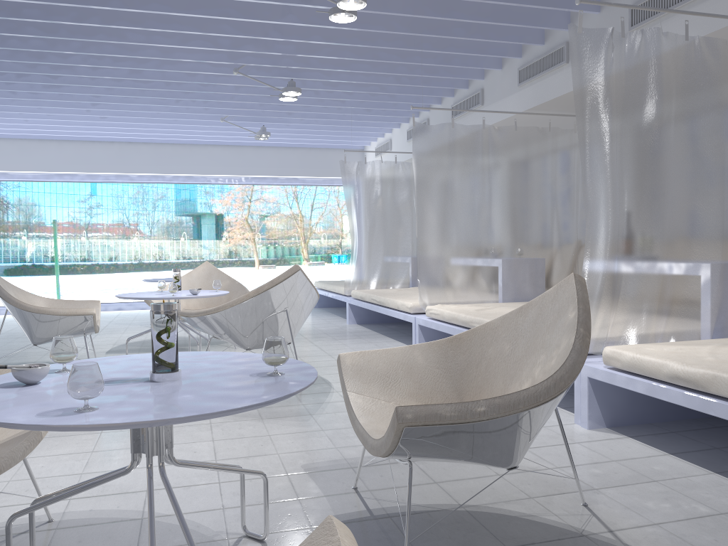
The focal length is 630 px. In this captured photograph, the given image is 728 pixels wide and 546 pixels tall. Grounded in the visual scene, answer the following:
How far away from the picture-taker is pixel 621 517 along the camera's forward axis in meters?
1.95

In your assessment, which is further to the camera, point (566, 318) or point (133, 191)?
point (133, 191)

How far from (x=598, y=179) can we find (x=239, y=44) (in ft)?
10.8

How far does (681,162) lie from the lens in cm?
307

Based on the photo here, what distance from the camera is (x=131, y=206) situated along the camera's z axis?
10.8 metres

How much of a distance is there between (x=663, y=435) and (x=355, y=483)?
4.86ft

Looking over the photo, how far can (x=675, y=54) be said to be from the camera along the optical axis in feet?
10.0

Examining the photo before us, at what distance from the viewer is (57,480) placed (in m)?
2.34

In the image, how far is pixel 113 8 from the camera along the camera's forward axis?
415 centimetres

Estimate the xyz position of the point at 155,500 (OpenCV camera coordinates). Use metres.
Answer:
(-0.71, 0.77, 2.14)

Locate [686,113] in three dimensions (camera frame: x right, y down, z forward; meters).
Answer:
(1.58, -0.78, 3.09)

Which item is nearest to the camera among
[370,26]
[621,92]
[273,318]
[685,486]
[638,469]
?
[685,486]

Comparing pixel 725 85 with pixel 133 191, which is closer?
pixel 725 85

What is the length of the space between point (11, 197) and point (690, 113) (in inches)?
407

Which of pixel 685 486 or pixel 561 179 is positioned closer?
pixel 685 486

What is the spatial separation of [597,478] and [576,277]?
808 millimetres

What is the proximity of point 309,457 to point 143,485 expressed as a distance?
2.11ft

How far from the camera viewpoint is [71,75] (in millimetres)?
5681

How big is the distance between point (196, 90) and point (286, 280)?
10.8 ft

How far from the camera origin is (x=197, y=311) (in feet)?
13.0

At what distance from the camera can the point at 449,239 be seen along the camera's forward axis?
202 inches

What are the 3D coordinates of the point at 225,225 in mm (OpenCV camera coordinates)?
(-2474, -858, 11278)

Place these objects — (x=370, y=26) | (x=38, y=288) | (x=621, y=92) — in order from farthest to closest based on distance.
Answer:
(x=38, y=288)
(x=370, y=26)
(x=621, y=92)
